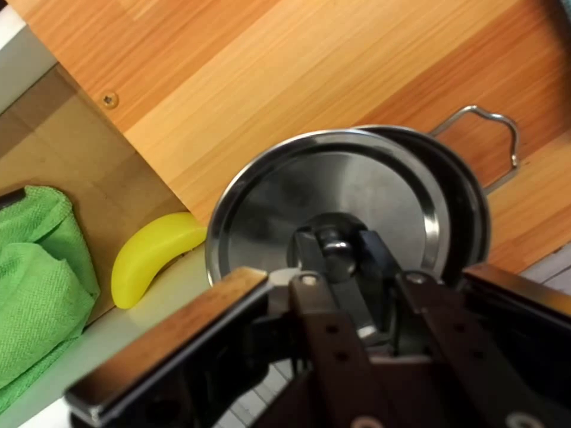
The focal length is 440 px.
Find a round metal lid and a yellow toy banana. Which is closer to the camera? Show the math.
Round metal lid: at (269, 208), depth ≈ 17.7 cm
Yellow toy banana: at (150, 255), depth ≈ 29.5 cm
Depths: 17.7 < 29.5
Answer: round metal lid
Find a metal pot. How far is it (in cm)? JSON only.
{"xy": [477, 208], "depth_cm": 16.9}
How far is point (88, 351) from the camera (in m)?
0.29
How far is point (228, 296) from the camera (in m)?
0.12
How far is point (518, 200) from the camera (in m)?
0.20
